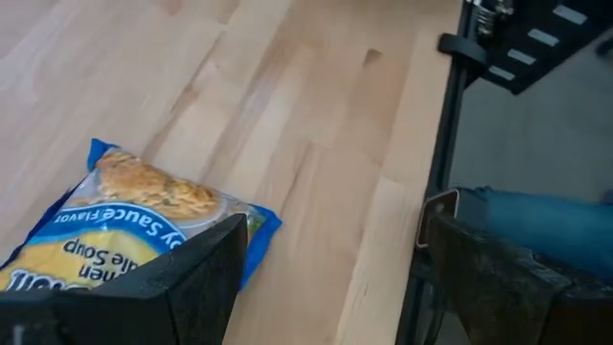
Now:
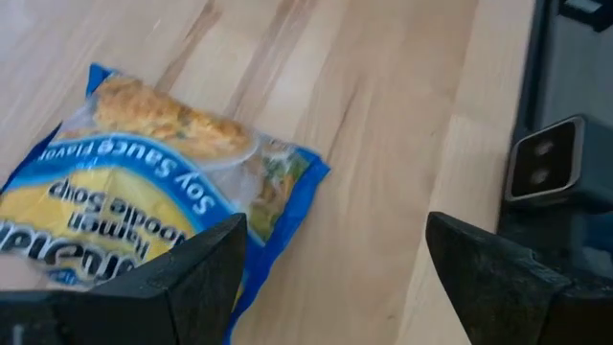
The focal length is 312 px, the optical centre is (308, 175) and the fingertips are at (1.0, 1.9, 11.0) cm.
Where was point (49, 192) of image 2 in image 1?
[63, 248]
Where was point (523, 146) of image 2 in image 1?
[428, 205]
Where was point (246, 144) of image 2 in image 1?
[216, 207]
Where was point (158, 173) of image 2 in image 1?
[148, 233]
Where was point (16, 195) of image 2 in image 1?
[36, 250]
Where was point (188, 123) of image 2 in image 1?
[171, 191]
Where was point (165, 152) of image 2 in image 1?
[154, 217]
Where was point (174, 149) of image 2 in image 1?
[161, 214]
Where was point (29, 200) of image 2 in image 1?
[47, 254]
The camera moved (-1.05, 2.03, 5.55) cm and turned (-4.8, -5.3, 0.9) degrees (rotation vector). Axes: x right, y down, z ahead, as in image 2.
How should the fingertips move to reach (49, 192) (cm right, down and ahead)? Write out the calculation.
Match in image 1: (63, 248)
Lens distortion: small
Without the rotation = (63, 248) rotated by (4.8, 5.3, -0.9) degrees = (111, 220)
Disparity in x = 111 - 49 = 62 px
Pixels from centre = 111 - 308 = -197 px
Depth = (focal length * move right - pixels from centre * move ahead) / disparity = (312 * (-1.05) - (-197) * 5.55) / 62 = (-327.6 - (-1093.35)) / 62 = 765.75 / 62 = 12.4 cm
Right of the camera: about -10.5 cm
Down from the camera: about 0.7 cm
Offset = (right, down, depth) - fingertips = (-10.5, 0.7, 12.4) - (1.0, 1.9, 11.0) = (-11.5, -1.2, 1.4) cm
Between the fingers? no
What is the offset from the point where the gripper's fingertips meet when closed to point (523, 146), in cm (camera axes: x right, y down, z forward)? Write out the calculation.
Match in image 1: (428, 205)
Lens distortion: small
Without the rotation = (428, 205) rotated by (4.8, 5.3, -0.9) degrees = (462, 177)
Disparity in x = 462 - 523 = -61 px
Pixels from centre = 462 - 308 = 154 px
Depth = (focal length * move right - pixels from centre * move ahead) / disparity = (312 * (-1.05) - 154 * 5.55) / (-61) = (-327.6 - 854.7) / (-61) = -1182.3 / (-61) = 19.4 cm
Right of the camera: about 13.6 cm
Down from the camera: about -1.8 cm
Offset = (right, down, depth) - fingertips = (13.6, -1.8, 19.4) - (1.0, 1.9, 11.0) = (12.6, -3.7, 8.4) cm
Between the fingers? no
